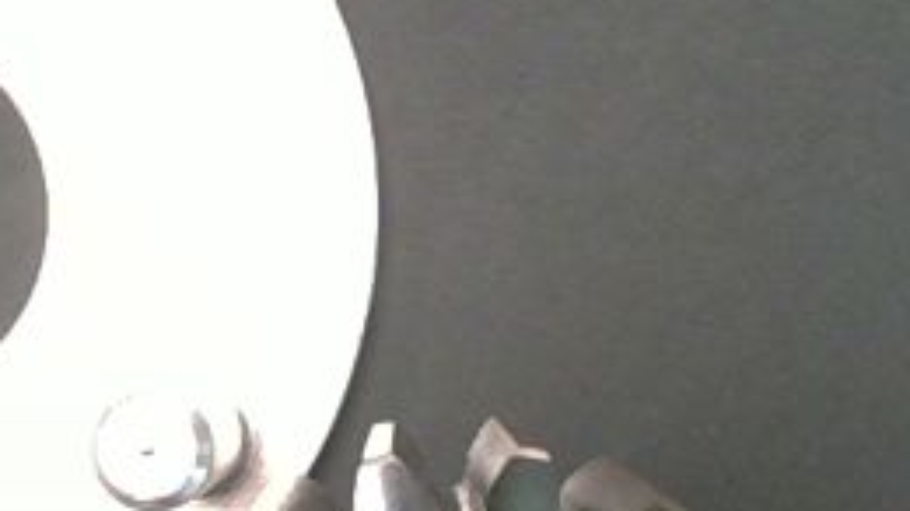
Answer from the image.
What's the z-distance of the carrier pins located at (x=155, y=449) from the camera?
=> 15.1cm.
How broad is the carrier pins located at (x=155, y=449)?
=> 1.3cm.
